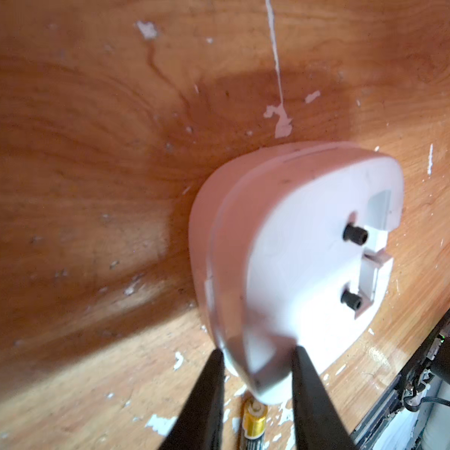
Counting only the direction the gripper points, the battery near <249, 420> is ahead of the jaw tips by 0.7 inches.
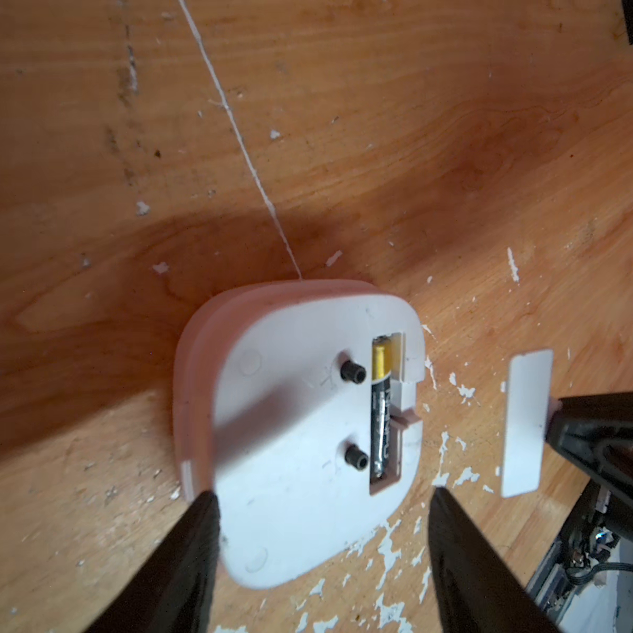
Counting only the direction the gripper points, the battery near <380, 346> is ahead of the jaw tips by 1.8 inches.
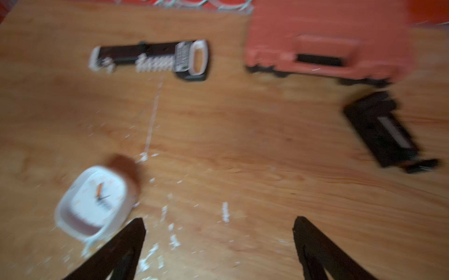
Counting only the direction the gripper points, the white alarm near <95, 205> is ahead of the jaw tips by 5.4 inches.
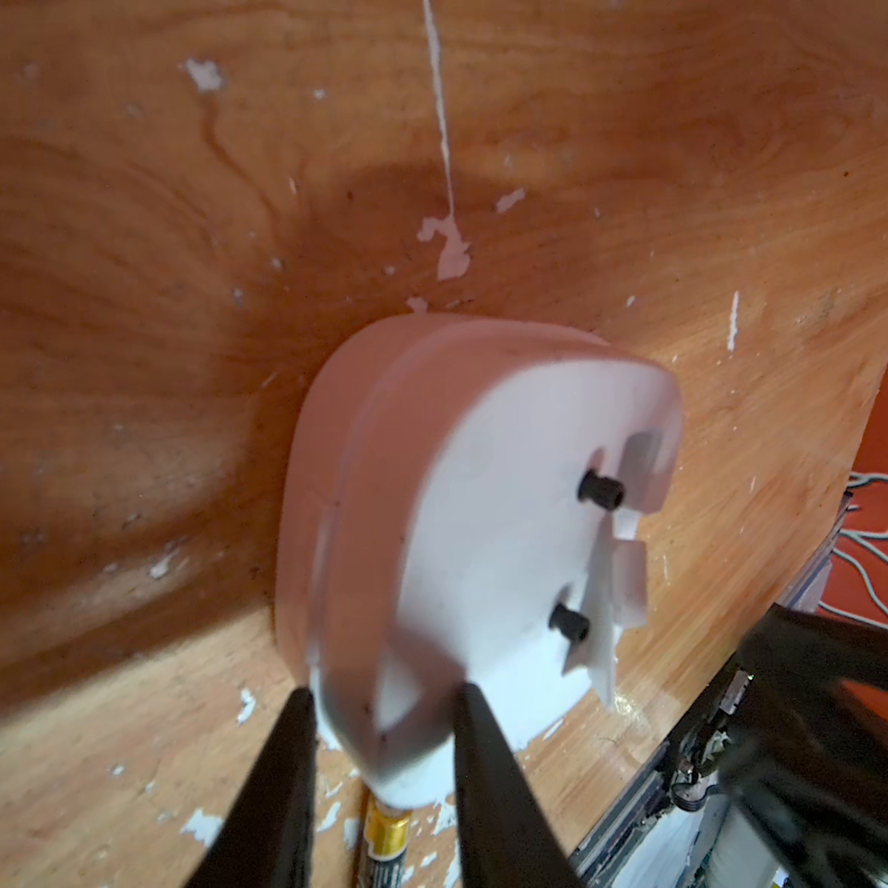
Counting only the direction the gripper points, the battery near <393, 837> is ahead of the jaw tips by 0.7 inches.
